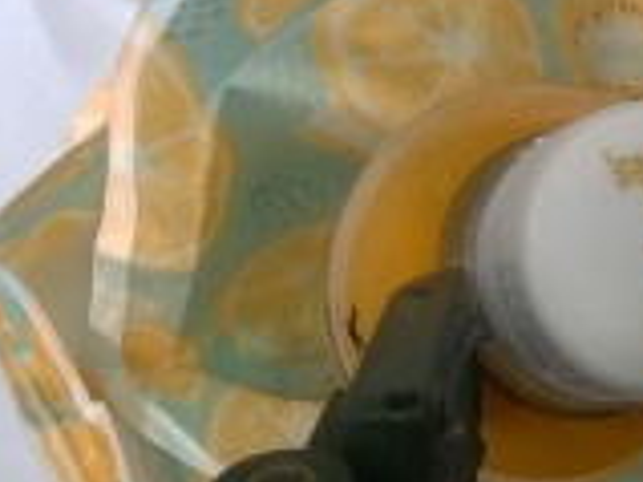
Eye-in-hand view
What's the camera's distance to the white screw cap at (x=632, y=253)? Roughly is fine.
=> 8 centimetres
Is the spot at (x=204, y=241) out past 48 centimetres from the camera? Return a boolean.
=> false
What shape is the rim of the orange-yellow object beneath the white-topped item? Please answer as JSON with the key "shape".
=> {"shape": "round"}
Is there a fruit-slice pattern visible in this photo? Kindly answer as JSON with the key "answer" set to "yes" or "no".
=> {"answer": "yes"}
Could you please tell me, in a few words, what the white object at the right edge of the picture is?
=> A container with a white lid
